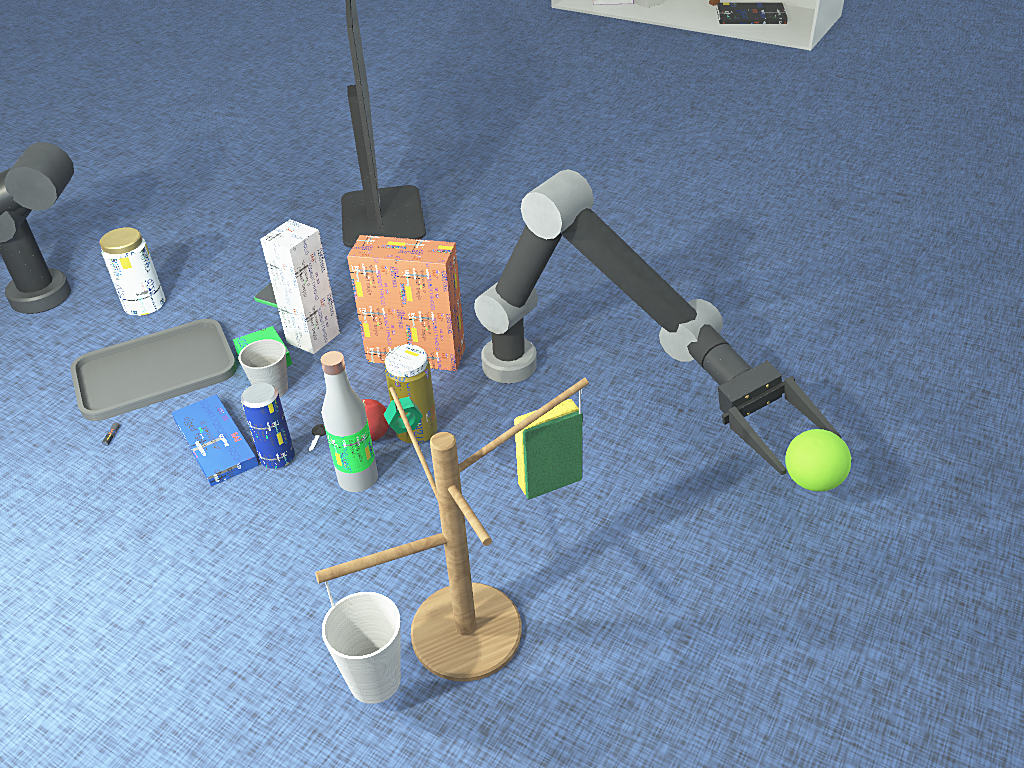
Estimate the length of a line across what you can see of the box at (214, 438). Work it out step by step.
Physical size ≈ 7.4 cm
Edges: (192, 451), (236, 427)
Size in the image = √((236 − 192)² + (451 − 427)²) = 50 px
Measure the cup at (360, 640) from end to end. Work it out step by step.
Physical size ≈ 12.4 cm
Edges: (359, 592), (363, 701)
Size in the image = √((363 − 359)² + (701 − 592)²) = 109 px
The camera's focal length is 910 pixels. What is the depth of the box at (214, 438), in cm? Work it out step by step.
Distance = focal length × physical size / size in the image = 910 × 7.4 / 50 = 134.7 cm
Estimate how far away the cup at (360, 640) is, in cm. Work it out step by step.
Distance = focal length × physical size / size in the image = 910 × 12.4 / 109 = 103.5 cm
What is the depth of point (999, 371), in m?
1.487
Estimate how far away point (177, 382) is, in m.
1.541
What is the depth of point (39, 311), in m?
1.708
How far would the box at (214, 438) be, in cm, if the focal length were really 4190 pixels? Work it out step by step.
Distance = focal length × physical size / size in the image = 4190 × 7.4 / 50 = 620.1 cm
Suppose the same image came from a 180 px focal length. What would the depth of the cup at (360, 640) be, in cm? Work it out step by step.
Distance = focal length × physical size / size in the image = 180 × 12.4 / 109 = 20.5 cm
